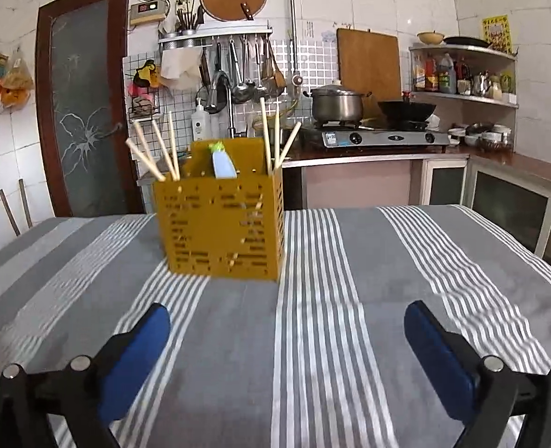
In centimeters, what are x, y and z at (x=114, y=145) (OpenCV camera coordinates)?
(-91.5, -43.6, 139.7)

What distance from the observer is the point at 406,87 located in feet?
5.166

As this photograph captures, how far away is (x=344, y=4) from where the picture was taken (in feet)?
4.309

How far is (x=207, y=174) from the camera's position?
15.37 inches

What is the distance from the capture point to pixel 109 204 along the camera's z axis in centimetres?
152.0

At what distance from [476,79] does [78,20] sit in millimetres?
2404

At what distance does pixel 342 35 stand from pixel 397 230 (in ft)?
4.793

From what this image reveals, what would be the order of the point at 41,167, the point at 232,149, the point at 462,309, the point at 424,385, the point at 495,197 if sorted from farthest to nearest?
the point at 41,167, the point at 495,197, the point at 232,149, the point at 462,309, the point at 424,385

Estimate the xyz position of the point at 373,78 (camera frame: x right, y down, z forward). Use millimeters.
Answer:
(586, -877, 1495)

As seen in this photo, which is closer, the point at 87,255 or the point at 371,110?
the point at 87,255

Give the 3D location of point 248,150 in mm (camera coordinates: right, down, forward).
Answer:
(-37, -97, 371)

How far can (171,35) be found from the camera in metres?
1.151

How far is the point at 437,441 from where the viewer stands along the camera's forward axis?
133mm

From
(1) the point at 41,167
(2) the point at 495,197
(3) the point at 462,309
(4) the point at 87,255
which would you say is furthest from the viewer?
(1) the point at 41,167

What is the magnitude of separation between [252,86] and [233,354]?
1.370m

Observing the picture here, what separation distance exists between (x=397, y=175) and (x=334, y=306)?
1.108 meters

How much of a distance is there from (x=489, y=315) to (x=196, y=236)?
0.349 m

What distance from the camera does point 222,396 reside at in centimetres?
19.5

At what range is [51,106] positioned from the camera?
3.963ft

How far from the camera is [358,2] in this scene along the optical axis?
1.316 metres

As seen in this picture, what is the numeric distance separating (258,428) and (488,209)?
1.464 metres

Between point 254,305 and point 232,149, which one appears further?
point 232,149
